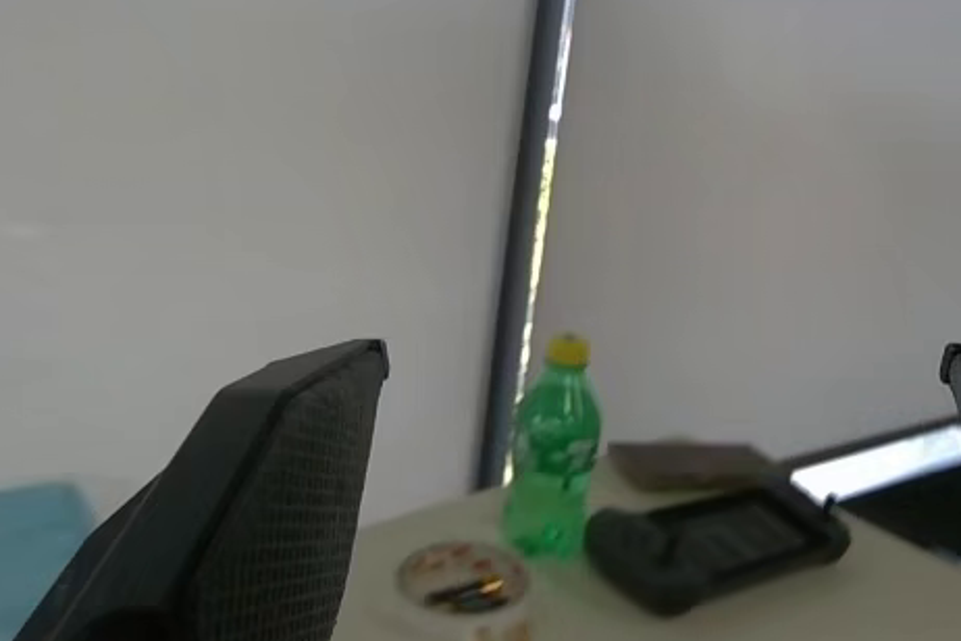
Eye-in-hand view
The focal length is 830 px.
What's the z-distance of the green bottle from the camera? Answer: 58.0 cm.
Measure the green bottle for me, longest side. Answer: 16.3 cm.
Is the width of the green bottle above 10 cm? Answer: No.
